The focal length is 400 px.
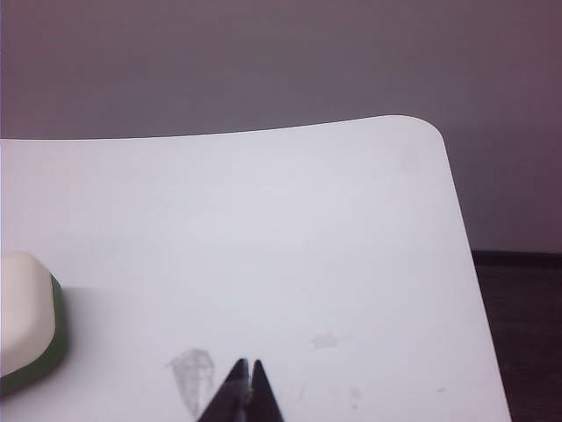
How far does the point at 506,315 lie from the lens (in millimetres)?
1077

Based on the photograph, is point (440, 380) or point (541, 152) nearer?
point (440, 380)

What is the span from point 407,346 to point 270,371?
0.091 m

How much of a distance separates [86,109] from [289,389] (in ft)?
2.795

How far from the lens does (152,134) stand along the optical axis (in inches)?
35.96

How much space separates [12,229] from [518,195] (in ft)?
3.009

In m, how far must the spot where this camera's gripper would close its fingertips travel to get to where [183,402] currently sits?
0.191

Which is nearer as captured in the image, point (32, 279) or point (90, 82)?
point (32, 279)

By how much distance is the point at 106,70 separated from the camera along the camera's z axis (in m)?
0.812

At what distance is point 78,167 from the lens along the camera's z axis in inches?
17.97

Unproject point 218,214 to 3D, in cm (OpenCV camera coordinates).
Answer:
(-6.3, 0.4, 37.2)

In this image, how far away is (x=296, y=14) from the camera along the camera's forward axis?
0.667 metres

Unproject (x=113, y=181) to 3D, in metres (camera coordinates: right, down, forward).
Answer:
(-0.184, -0.030, 0.429)

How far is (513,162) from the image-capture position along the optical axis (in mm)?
814

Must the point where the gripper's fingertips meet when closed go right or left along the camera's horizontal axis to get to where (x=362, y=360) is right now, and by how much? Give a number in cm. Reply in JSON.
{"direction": "right", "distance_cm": 5.8}

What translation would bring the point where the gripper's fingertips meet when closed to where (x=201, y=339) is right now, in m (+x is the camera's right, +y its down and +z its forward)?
(-0.051, 0.056, 0.190)

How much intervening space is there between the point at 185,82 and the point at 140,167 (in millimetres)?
417

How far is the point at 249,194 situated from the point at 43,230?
203 mm

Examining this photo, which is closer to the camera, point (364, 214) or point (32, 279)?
point (32, 279)

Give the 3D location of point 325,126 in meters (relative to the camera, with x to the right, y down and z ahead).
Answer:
(0.044, -0.093, 0.444)

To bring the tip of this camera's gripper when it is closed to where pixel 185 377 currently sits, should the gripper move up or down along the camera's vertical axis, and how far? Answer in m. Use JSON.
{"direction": "down", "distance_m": 0.075}

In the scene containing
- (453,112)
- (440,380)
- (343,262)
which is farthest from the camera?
(453,112)

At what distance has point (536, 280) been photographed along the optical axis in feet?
3.713

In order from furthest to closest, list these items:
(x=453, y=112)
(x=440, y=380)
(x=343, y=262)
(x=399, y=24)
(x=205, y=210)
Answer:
(x=453, y=112), (x=399, y=24), (x=205, y=210), (x=343, y=262), (x=440, y=380)

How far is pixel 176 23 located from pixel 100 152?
1.179 ft

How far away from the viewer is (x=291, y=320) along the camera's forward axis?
28.7cm

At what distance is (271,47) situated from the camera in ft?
2.349
